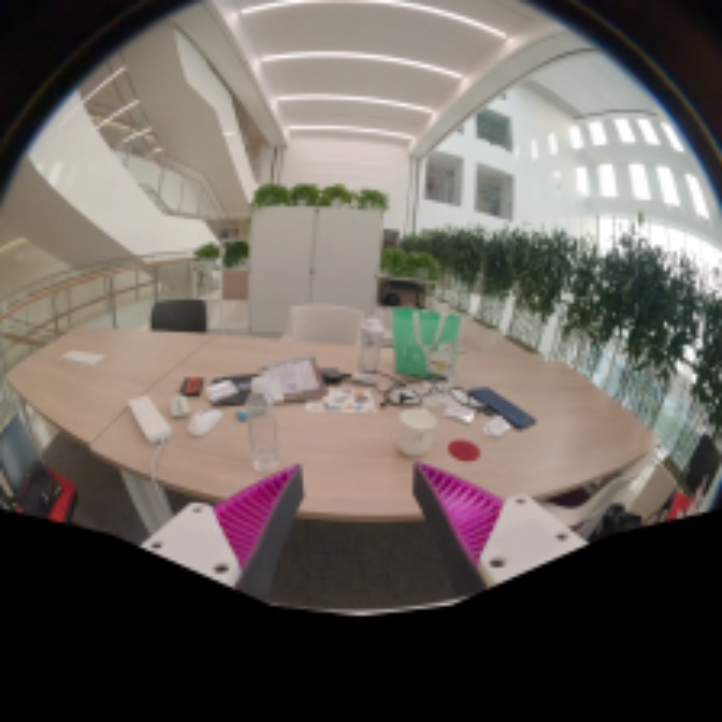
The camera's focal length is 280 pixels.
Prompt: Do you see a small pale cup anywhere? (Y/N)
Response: Y

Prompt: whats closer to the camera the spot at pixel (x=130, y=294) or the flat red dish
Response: the flat red dish

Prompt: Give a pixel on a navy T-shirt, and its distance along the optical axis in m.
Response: not found

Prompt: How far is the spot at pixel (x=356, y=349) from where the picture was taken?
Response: 1.39 m

